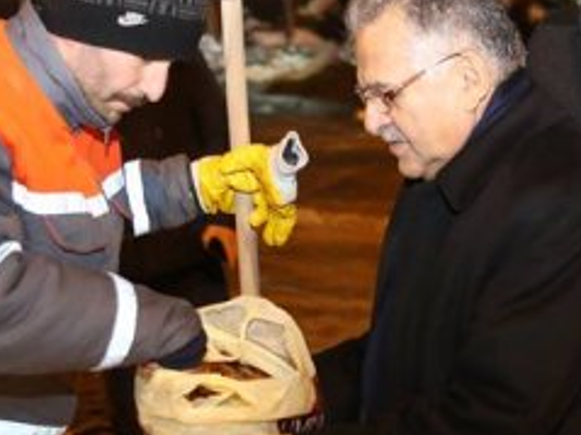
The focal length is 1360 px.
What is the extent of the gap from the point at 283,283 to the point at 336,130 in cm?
1145

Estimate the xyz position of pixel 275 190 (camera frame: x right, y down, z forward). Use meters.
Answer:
(-0.04, -0.07, 3.35)

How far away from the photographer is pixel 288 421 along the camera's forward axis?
2.80 meters

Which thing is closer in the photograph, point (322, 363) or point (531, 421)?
point (531, 421)

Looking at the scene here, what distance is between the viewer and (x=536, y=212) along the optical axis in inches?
91.6

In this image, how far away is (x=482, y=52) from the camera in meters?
2.47

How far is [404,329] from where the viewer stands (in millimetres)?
2571

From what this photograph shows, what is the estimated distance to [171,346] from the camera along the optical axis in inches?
97.4

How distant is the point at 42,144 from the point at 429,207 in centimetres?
74

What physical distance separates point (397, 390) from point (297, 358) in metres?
0.30

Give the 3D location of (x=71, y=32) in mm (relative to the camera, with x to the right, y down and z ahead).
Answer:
(-419, -353, 2607)

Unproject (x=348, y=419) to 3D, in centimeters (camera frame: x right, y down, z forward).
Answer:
(13, 45, 300)

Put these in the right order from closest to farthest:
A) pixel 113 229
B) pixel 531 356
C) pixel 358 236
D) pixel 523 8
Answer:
pixel 531 356
pixel 113 229
pixel 358 236
pixel 523 8

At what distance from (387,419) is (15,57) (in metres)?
0.98

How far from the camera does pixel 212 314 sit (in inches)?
112

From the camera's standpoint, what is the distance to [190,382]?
2.69 metres

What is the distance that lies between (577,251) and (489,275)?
161 mm

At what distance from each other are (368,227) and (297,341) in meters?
9.21

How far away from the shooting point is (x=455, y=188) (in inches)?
97.0

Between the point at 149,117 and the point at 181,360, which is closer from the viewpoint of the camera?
the point at 181,360

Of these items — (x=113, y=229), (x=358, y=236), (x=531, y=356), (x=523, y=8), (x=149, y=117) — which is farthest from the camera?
(x=523, y=8)

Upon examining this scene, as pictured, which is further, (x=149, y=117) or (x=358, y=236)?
(x=358, y=236)

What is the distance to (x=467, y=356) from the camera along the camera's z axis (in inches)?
93.0
